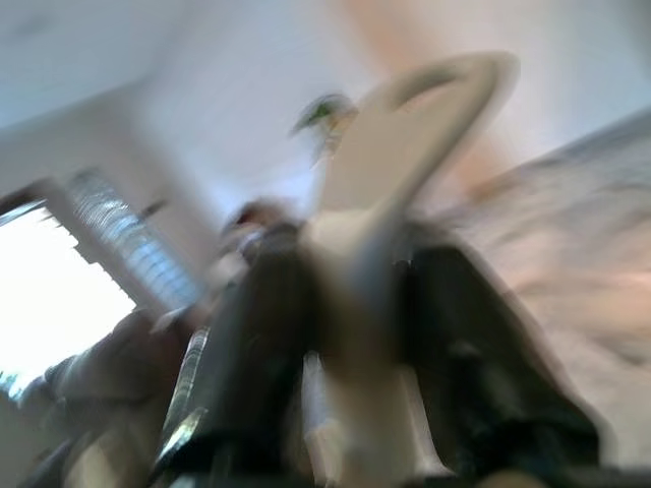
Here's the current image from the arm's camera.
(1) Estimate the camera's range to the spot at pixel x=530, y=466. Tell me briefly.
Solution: Relative to the camera, the spot at pixel x=530, y=466 sits at a depth of 2.6 inches.
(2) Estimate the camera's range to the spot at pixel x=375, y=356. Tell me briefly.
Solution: Relative to the camera, the spot at pixel x=375, y=356 sits at a depth of 3.1 inches.
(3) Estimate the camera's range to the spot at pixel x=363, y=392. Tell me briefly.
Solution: Relative to the camera, the spot at pixel x=363, y=392 sits at a depth of 3.2 inches.
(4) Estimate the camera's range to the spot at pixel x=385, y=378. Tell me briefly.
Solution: Relative to the camera, the spot at pixel x=385, y=378 sits at a depth of 3.1 inches.
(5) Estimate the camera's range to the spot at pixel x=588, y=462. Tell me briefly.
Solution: Relative to the camera, the spot at pixel x=588, y=462 sits at a depth of 2.5 inches.
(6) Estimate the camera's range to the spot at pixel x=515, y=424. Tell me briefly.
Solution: Relative to the camera, the spot at pixel x=515, y=424 sits at a depth of 2.8 inches.
